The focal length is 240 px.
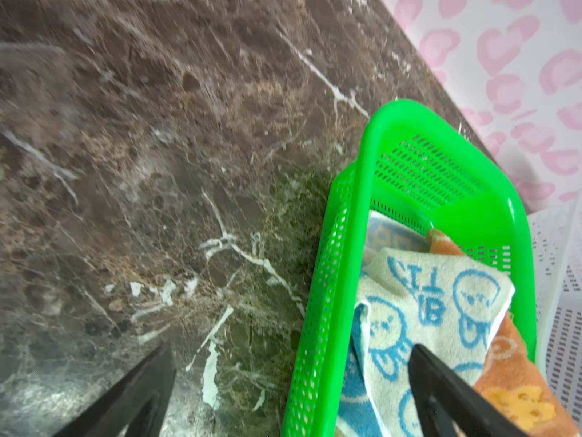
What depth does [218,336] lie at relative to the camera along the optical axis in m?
0.211

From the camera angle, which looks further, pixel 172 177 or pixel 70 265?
pixel 172 177

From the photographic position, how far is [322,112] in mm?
296

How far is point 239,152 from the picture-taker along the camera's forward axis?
24.0cm

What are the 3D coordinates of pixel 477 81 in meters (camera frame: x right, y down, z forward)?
(0.330, -0.227, 0.436)

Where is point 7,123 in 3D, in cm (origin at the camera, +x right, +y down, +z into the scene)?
(-19.4, -6.0, 16.4)

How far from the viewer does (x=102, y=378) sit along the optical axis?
17.1 cm

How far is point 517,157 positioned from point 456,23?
0.950ft

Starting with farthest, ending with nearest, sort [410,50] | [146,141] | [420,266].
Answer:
1. [410,50]
2. [420,266]
3. [146,141]

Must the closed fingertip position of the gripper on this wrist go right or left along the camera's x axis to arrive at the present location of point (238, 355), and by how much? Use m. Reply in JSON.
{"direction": "left", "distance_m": 0.045}

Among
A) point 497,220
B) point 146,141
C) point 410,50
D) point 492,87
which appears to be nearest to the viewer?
point 146,141

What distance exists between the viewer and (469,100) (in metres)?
0.466

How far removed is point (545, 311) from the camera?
0.932 ft

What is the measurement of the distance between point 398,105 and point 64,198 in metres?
0.269

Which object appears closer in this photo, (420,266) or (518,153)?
(420,266)

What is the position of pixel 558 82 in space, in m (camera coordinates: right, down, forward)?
(0.422, -0.200, 0.389)

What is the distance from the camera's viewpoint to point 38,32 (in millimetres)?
178

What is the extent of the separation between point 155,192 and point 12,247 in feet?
0.299

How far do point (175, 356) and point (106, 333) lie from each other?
0.052 m

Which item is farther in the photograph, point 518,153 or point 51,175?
point 518,153

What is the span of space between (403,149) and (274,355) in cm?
23.4

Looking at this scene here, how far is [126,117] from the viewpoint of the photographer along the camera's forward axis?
0.198m

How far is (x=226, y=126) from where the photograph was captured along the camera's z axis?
0.237m

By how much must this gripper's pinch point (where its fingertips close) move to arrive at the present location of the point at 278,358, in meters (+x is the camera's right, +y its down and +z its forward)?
(-0.011, 0.074, 0.139)

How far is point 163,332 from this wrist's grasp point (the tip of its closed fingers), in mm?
143

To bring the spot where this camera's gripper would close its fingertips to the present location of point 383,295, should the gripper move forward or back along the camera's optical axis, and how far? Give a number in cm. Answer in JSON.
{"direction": "forward", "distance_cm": 10.9}
